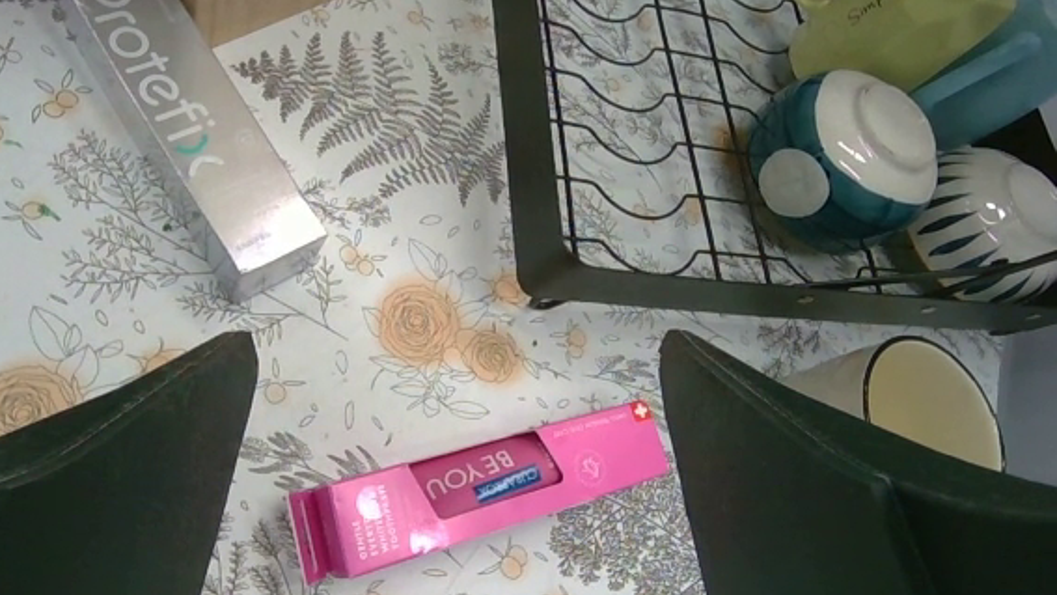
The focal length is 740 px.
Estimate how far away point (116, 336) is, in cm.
31.1
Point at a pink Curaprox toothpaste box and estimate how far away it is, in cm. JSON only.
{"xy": [362, 525], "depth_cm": 28.7}
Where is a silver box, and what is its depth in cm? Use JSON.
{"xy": [176, 101], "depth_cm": 31.9}
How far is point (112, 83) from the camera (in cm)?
32.7
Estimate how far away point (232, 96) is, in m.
0.329
